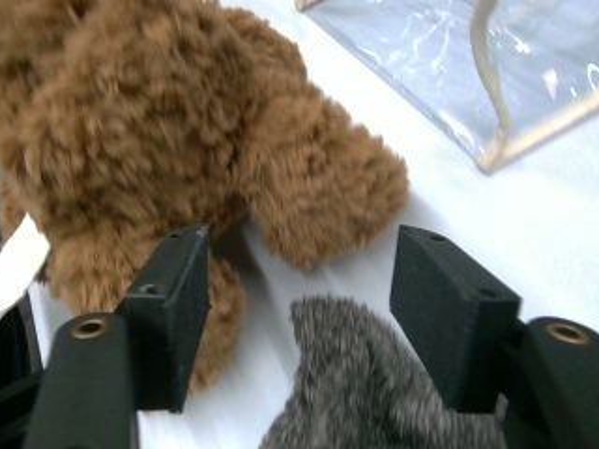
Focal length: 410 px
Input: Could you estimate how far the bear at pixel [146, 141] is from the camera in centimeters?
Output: 16.8 cm
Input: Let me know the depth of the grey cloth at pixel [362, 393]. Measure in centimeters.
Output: 17.2 cm
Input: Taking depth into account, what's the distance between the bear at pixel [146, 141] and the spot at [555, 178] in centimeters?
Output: 22.1 cm
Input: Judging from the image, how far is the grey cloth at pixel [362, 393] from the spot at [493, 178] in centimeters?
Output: 15.1 cm
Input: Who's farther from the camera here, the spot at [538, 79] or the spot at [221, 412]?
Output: the spot at [538, 79]
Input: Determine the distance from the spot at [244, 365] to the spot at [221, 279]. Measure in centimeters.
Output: 4.9 cm
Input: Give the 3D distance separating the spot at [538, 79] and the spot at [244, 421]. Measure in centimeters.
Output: 28.3 cm
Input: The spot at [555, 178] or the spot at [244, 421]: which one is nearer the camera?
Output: the spot at [244, 421]
